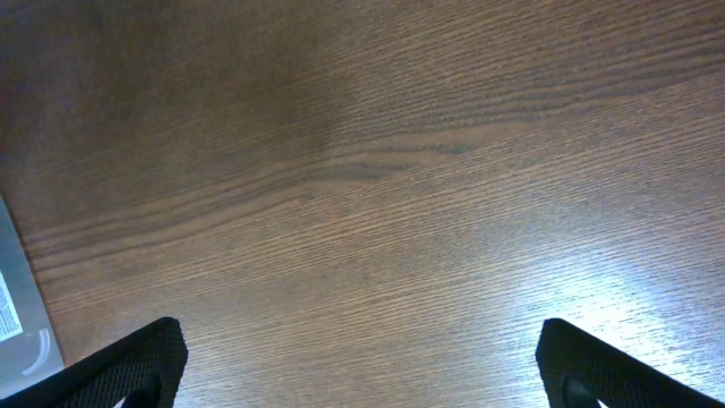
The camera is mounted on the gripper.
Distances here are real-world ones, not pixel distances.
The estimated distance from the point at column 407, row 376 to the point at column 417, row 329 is 33 mm.
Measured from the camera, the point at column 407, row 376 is 234 mm away.
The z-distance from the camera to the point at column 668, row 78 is 199 mm.
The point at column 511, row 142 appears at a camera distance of 212 mm.
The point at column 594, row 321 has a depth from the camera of 216 mm.
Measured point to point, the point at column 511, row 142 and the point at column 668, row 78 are 88 mm apart.
